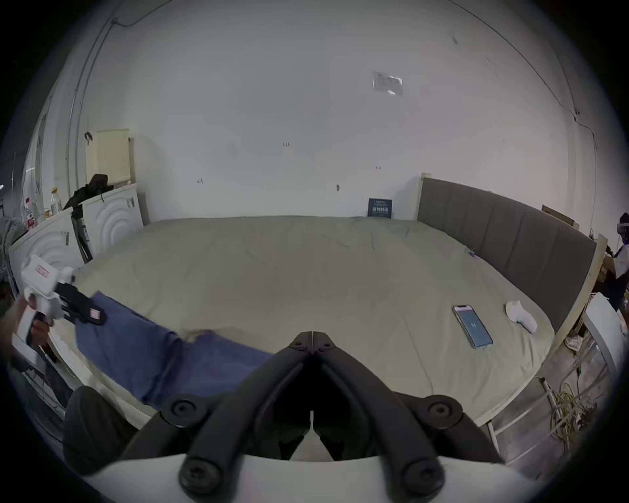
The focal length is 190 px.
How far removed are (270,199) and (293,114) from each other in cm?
58.5

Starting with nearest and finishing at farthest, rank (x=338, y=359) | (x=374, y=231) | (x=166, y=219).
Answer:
(x=338, y=359)
(x=374, y=231)
(x=166, y=219)

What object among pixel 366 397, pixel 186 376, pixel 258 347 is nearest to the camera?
pixel 366 397

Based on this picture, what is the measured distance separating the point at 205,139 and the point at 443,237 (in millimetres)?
1554

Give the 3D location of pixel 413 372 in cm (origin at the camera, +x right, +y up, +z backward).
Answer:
(17.7, -21.7, -25.8)

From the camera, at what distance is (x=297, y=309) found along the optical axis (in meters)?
0.410

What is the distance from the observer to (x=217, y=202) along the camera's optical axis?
1.171 m

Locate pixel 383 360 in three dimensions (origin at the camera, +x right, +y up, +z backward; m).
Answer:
(0.127, -0.199, -0.290)

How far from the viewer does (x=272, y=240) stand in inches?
29.83

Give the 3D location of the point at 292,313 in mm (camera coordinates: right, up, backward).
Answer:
(-50, -138, -400)

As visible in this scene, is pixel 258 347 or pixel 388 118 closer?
pixel 258 347

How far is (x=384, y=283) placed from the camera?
501 mm

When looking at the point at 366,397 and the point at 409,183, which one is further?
the point at 409,183

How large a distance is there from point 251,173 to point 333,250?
81.4 cm

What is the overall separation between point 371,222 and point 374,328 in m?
0.777

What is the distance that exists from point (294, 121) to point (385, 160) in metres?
0.640

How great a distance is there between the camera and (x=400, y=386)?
23.7cm

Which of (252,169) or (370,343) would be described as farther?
(252,169)

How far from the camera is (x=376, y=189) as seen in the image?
1.171 metres

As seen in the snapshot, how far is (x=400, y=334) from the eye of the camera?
0.339 meters

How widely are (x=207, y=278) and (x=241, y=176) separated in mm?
857

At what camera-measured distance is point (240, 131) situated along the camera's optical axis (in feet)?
3.211

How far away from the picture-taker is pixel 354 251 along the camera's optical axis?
0.670 meters
